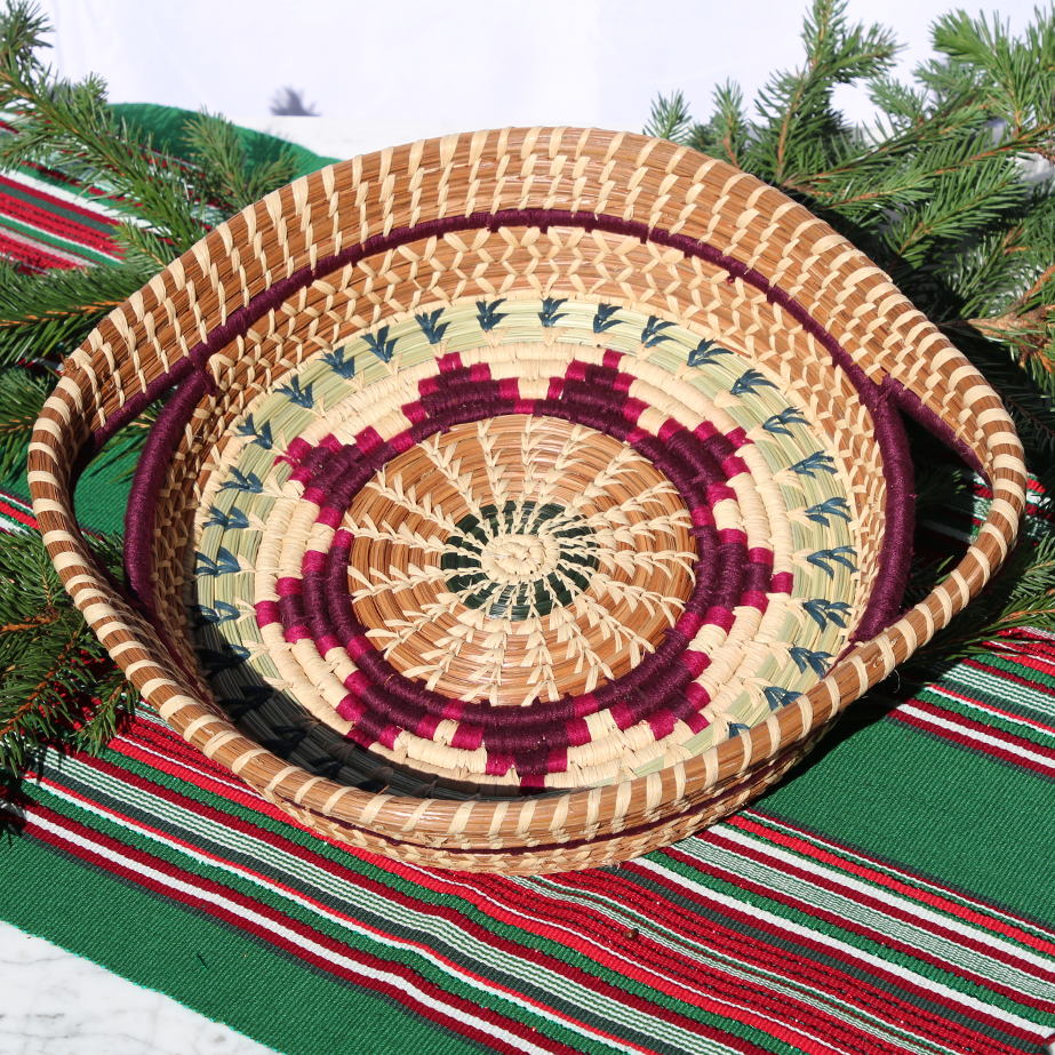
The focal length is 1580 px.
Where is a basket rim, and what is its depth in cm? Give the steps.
Pixel: (440, 814)
Edges: (36, 505), (1023, 498)
Apparent span = √((1023 - 36)² + (505 - 498)²) = 987 px
True span ≈ 33.1 cm
Distance from the camera = focal length · true span / apparent span = 1580 · 33.1 / 987 = 53.0 cm
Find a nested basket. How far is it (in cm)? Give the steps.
Pixel: (517, 492)
Edges: (44, 526), (1017, 457)
Apparent span = √((1017 - 44)² + (526 - 457)²) = 975 px
True span ≈ 39.1 cm
Distance from the camera = focal length · true span / apparent span = 1580 · 39.1 / 975 = 63.4 cm
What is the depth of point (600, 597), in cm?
63.4
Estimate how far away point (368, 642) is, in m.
0.63
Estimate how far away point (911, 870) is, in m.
0.59
